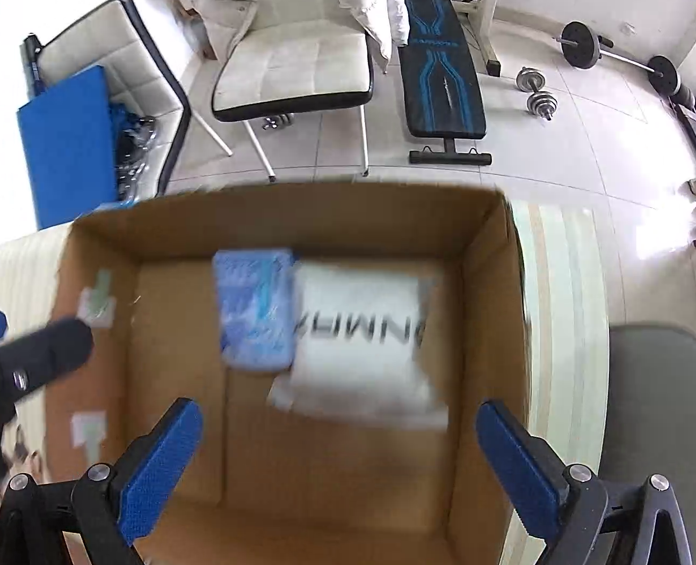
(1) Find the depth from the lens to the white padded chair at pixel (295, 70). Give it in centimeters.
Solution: 74.7
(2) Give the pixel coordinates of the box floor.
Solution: (179, 349)
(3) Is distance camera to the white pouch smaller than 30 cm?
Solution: yes
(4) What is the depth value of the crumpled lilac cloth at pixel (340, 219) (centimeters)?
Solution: not in view
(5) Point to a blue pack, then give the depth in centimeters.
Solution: (254, 312), 24.4 cm
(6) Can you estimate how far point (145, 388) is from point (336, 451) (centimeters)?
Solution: 19.6
